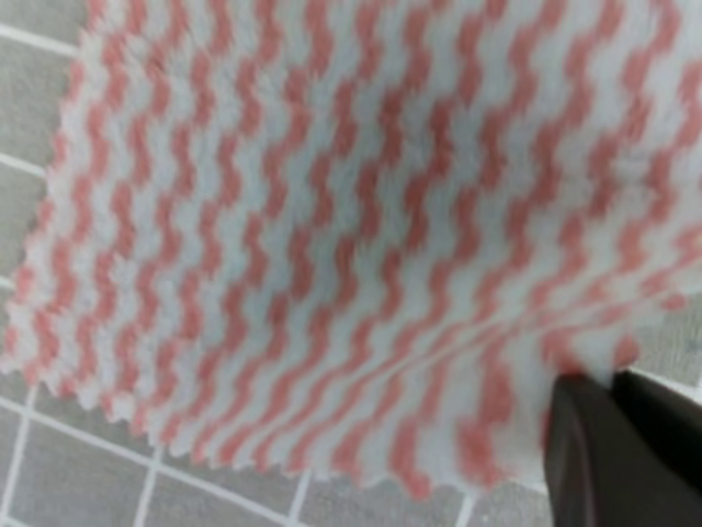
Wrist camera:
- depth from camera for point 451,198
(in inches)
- Around 6.6 in.
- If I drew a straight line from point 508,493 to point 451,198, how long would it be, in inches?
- Around 3.7 in.
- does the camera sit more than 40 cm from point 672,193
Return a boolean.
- False
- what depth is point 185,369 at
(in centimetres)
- Around 18.8 cm.
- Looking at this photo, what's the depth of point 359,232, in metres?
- Around 0.175 m.
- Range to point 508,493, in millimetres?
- Around 201 mm.
